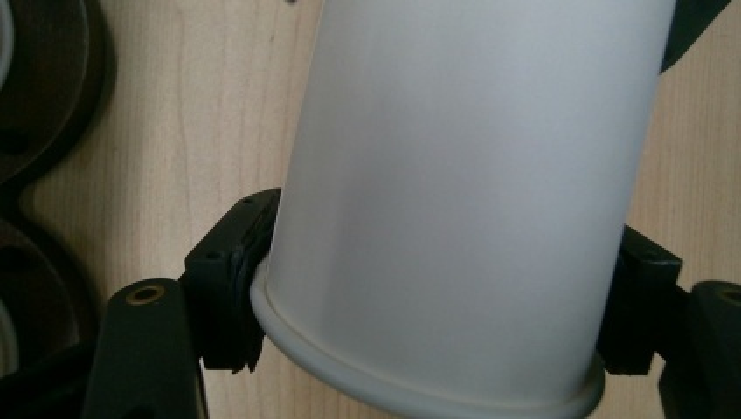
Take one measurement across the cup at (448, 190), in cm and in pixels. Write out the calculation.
Physical size ≈ 5.0 cm
Edges: (292, 160), (623, 224)
Size in pixels = √((623 - 292)² + (224 - 160)²) = 337 px
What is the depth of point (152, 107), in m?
0.137
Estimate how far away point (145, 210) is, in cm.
13.7
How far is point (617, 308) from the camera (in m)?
0.061
